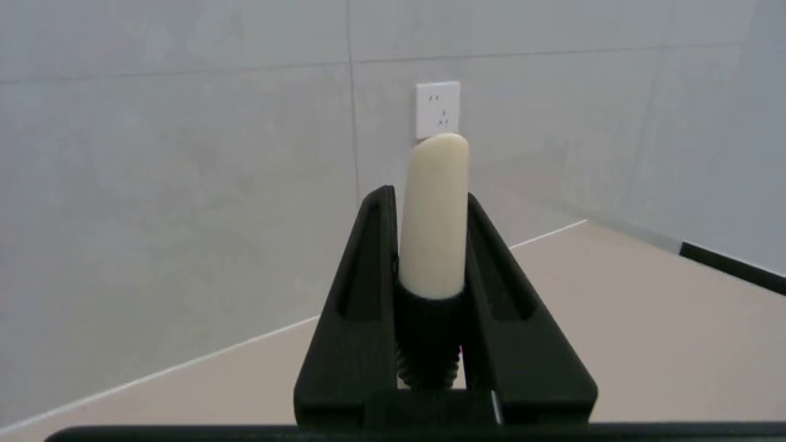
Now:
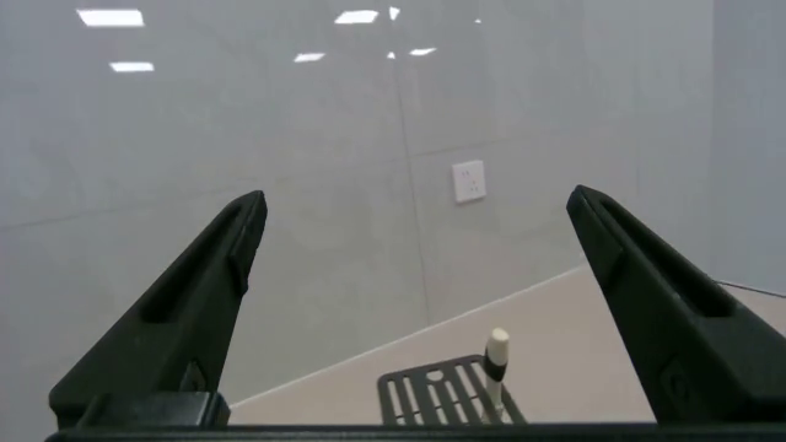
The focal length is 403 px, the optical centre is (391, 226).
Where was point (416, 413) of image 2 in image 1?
out of view
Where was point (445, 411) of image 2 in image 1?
out of view
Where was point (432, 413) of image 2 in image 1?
out of view
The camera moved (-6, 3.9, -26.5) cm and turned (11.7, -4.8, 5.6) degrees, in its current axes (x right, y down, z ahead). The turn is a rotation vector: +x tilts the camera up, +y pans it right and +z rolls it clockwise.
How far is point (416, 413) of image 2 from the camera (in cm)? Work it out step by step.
Same point in image 1: out of view, so can't triangulate
Depth by eye ~ 36.0 cm
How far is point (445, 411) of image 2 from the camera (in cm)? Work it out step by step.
Same point in image 1: out of view, so can't triangulate
Depth by eye ~ 35.7 cm
